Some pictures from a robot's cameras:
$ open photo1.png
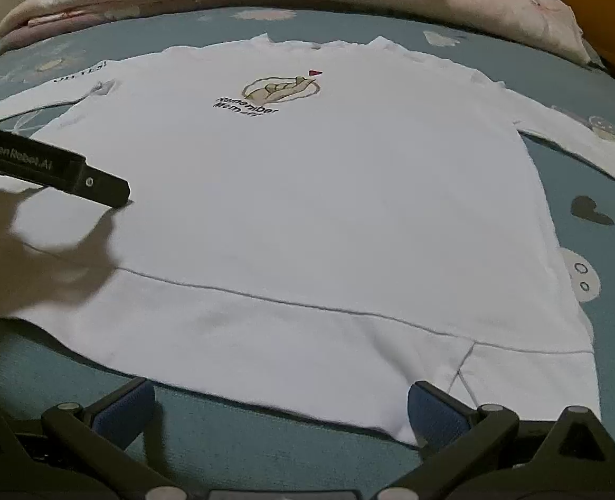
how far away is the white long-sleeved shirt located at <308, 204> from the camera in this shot roughly 231 millimeters
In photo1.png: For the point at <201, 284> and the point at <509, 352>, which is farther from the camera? the point at <201, 284>
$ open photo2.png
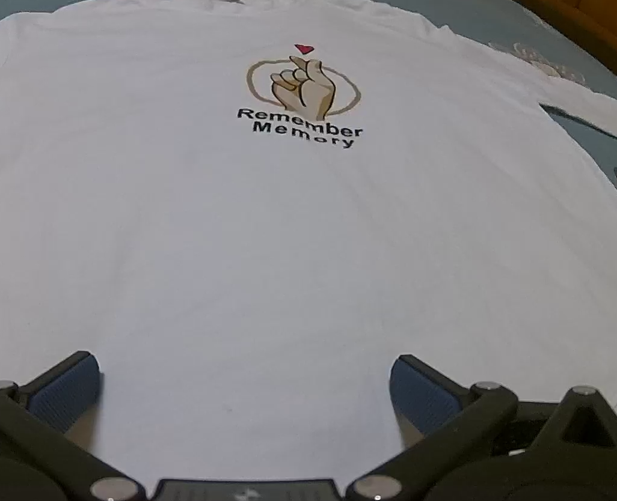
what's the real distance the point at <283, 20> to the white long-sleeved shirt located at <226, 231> roughly 267 millimeters
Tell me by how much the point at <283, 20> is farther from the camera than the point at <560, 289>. roughly 150 millimeters
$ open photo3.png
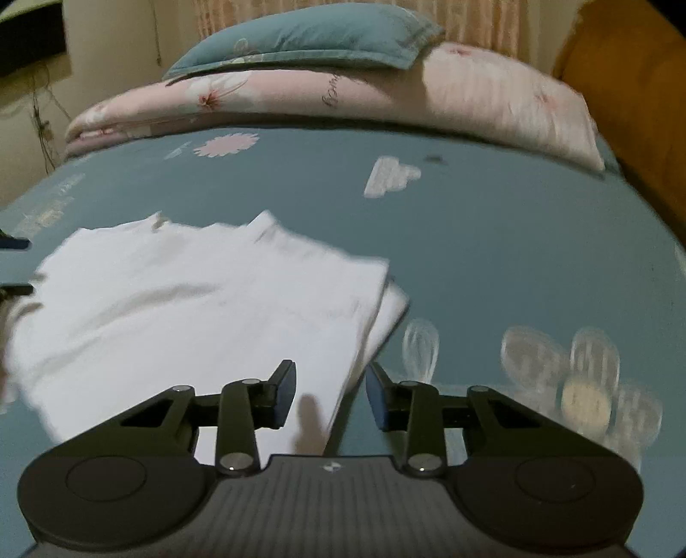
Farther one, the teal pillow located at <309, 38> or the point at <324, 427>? the teal pillow located at <309, 38>
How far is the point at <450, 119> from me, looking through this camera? roughly 517 millimeters
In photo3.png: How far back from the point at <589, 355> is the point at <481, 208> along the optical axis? roughly 154 millimeters
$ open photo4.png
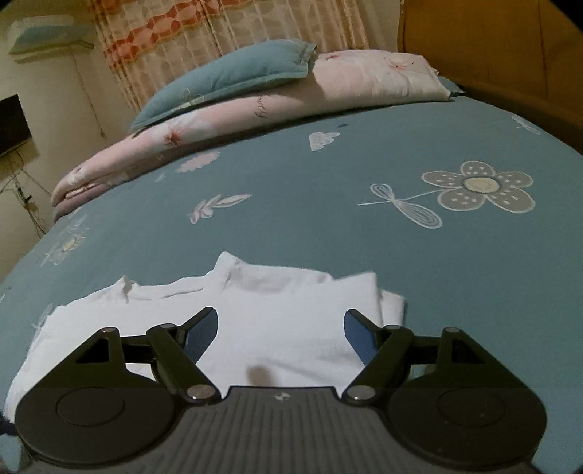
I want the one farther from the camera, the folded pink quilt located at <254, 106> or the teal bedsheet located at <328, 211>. the folded pink quilt
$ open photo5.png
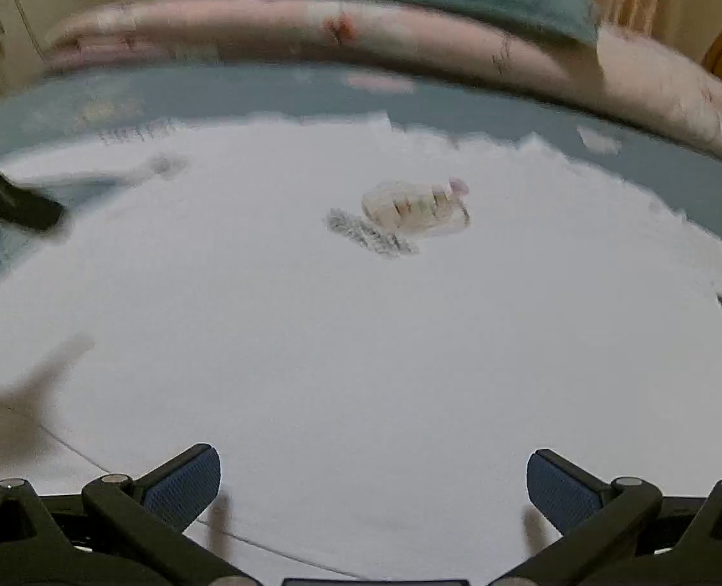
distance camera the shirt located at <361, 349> roughly 224 millimeters
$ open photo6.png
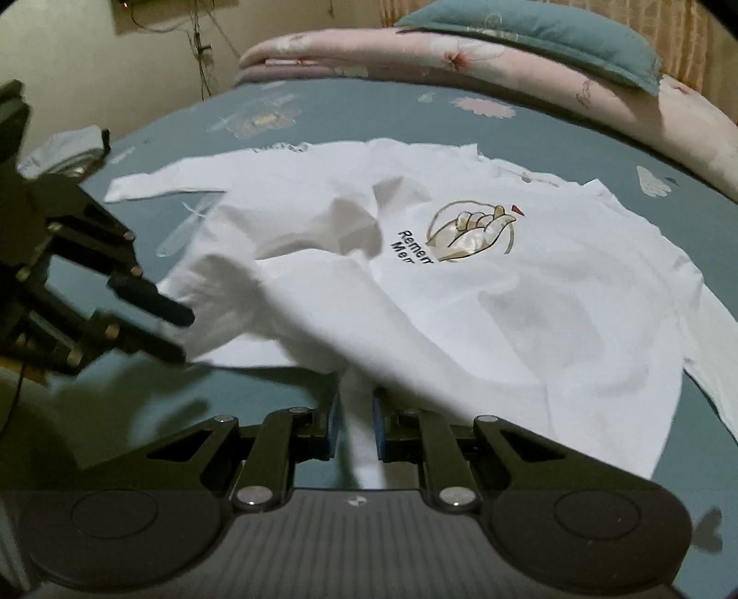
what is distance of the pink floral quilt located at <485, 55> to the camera roughly 608 millimeters
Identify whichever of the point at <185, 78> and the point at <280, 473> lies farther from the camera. the point at <185, 78>
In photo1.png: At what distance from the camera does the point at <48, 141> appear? roughly 313 millimeters
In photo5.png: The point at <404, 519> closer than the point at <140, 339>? yes
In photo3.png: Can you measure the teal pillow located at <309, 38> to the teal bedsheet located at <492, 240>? roughly 556 millimeters
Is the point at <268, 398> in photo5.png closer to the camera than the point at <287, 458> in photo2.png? no
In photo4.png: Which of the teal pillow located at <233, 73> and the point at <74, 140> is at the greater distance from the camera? the point at <74, 140>
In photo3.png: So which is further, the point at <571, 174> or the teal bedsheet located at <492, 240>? the point at <571, 174>
